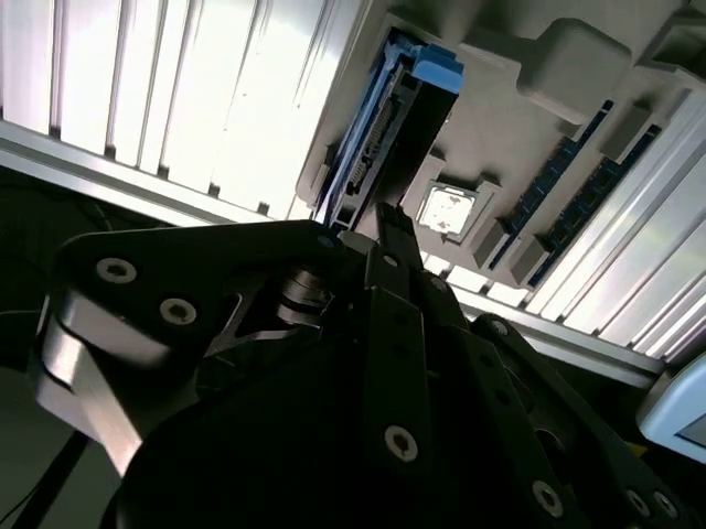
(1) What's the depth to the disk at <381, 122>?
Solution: 0.157 meters
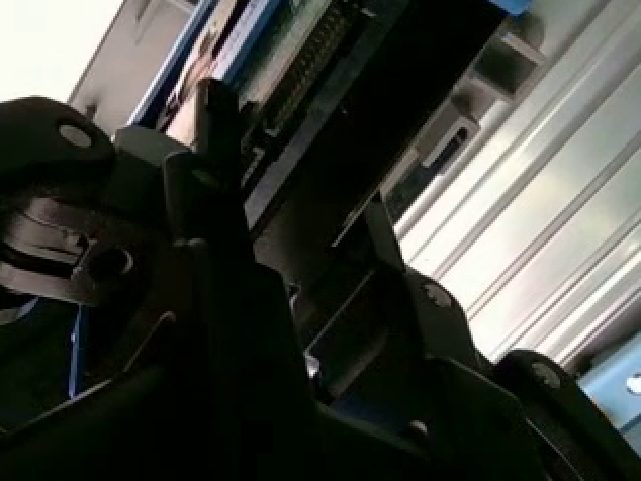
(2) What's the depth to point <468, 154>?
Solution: 0.499 meters
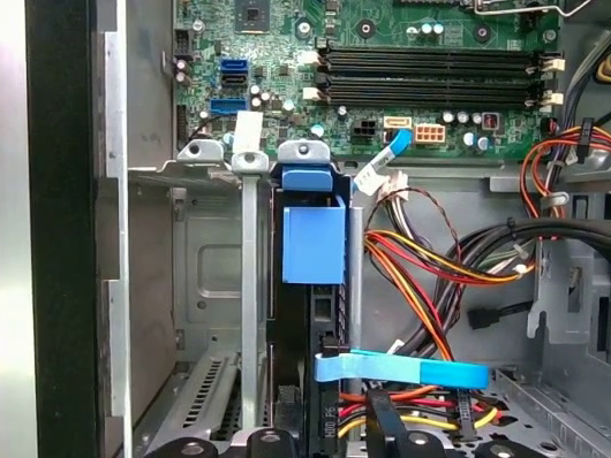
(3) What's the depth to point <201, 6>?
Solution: 0.285 meters
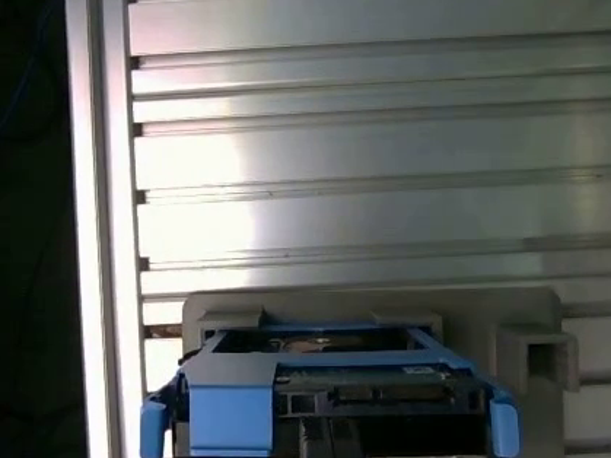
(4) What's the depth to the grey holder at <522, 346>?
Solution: 0.294 meters
